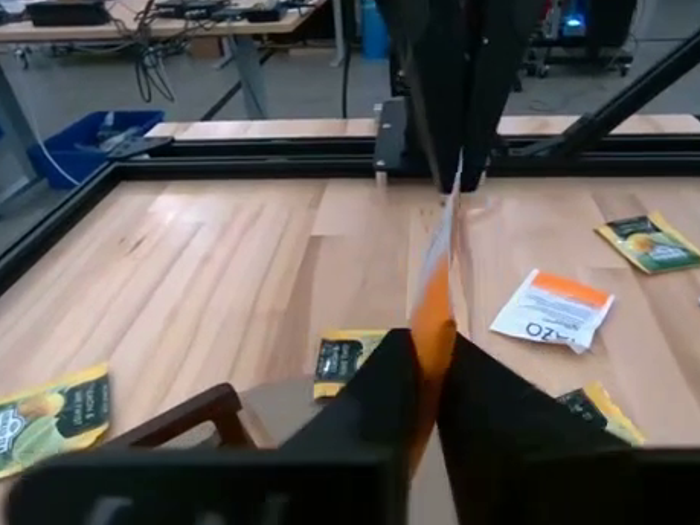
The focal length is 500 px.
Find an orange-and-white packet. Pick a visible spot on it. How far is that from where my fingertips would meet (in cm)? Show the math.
Where the fingertips would meet: pixel (425, 354), depth ≈ 11.0 cm
Orange-and-white packet: pixel (555, 310), depth ≈ 36.8 cm
Ahead = object depth - fingertip depth = 36.8 - 11.0 = 25.8 cm
Right of the fingertips ≈ 12.2 cm
Down from the fingertips ≈ 1.2 cm
Distance = √(ahead² + right² + down²) = √(25.8² + 12.2² + 1.2²) = 28.6 cm
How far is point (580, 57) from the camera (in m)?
3.424
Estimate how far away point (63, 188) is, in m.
2.368
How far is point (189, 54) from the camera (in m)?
3.553
